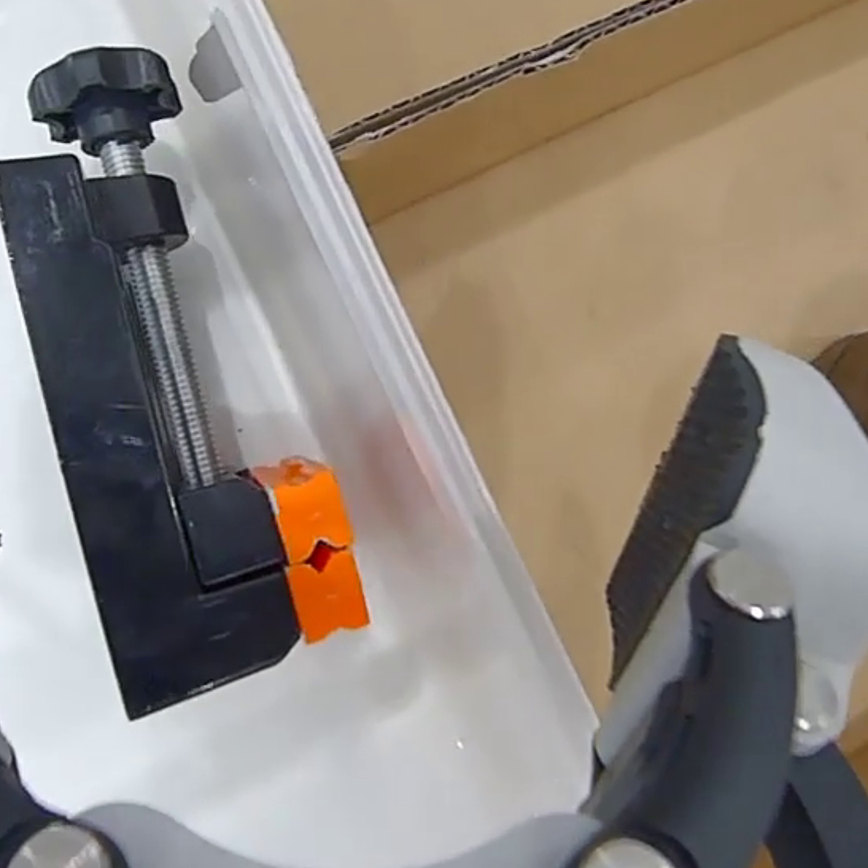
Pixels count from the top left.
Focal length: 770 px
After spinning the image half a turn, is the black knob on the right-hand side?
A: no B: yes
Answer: B: yes
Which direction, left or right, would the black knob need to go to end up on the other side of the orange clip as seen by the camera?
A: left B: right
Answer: B: right
